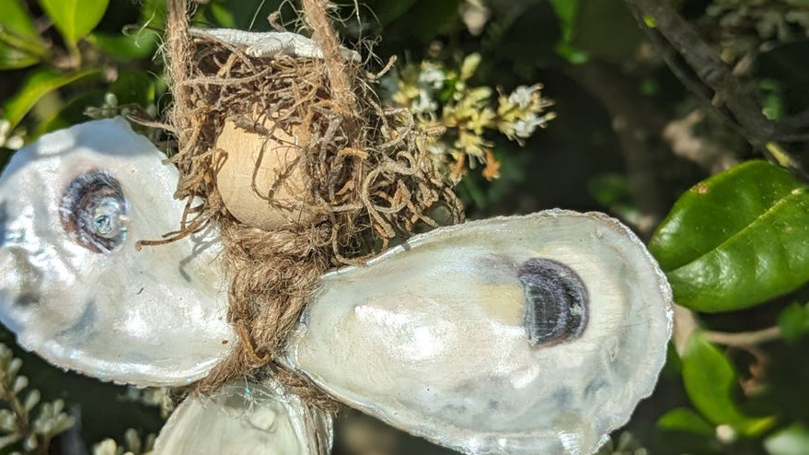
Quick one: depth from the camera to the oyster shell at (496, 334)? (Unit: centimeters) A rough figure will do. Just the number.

25

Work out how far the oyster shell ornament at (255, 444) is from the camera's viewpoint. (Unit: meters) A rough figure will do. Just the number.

0.27

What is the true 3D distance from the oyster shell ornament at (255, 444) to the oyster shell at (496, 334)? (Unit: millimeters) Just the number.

55

